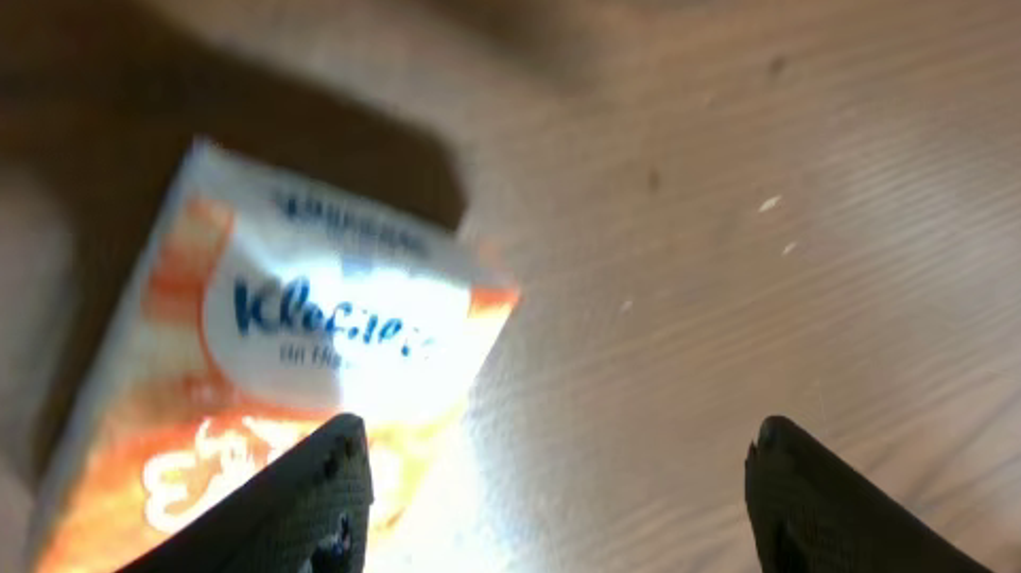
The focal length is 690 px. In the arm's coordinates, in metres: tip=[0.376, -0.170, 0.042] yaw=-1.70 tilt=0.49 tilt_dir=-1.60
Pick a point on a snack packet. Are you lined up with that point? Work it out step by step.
Snack packet: at (308, 306)
Where the gripper would land: (472, 349)
Offset right in the picture ≈ -0.024 m
Offset up in the picture ≈ 0.015 m
Picture right, in the arm's axes = (cos(yaw), sin(yaw)) = (cos(-1.70), sin(-1.70)) = (-0.129, -0.992)
Picture up, in the arm's axes = (-sin(yaw), cos(yaw)) = (0.992, -0.129)
Move = offset right · picture right + offset up · picture up = -0.024 · (-0.129, -0.992) + 0.015 · (0.992, -0.129) = (0.018, 0.022) m
Target = tip + move = (0.376, -0.170) + (0.018, 0.022) = (0.394, -0.148) m
Distance to move = √(0.018² + 0.022²) = 0.028 m
Lined up (within 0.02 m)? 0.028 ≥ 0.02, so no
